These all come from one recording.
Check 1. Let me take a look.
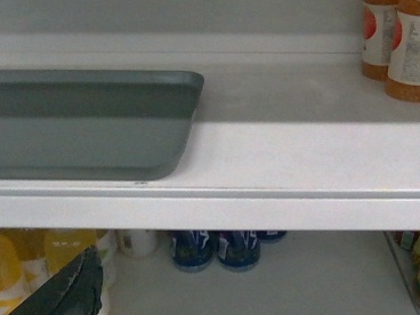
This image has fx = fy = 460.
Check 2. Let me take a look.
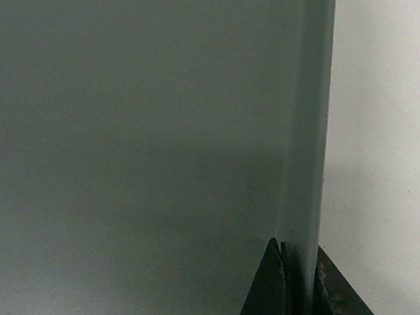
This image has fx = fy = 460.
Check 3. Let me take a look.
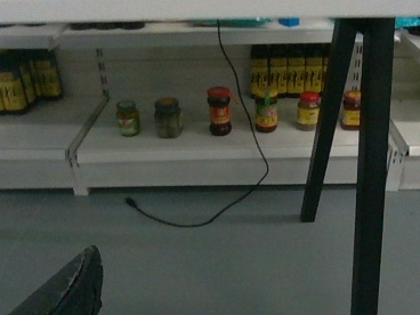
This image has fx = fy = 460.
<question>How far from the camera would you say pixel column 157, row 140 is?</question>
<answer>About 137.1cm.</answer>
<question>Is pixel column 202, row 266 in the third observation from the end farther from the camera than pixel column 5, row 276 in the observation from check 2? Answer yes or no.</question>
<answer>Yes.</answer>
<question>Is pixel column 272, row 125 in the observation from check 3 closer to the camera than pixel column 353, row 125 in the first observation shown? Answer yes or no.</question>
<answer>No.</answer>
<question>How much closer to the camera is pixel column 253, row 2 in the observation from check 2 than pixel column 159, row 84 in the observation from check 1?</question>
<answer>47.4cm.</answer>
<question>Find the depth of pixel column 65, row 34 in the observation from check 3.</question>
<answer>About 120.1cm.</answer>
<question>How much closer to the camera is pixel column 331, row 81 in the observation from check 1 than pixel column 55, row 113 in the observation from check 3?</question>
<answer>92.7cm.</answer>
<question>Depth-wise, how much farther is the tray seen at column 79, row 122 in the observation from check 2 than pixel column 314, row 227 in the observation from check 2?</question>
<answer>About 4.0cm.</answer>
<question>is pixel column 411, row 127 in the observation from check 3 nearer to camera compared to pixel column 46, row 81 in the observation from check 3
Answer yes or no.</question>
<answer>Yes.</answer>
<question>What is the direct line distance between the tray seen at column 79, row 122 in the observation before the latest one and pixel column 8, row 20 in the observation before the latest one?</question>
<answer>About 5.2cm.</answer>
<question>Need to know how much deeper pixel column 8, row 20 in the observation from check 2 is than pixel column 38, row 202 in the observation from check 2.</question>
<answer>About 3.3cm.</answer>
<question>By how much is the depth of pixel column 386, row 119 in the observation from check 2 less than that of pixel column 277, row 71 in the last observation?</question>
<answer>139.9cm.</answer>
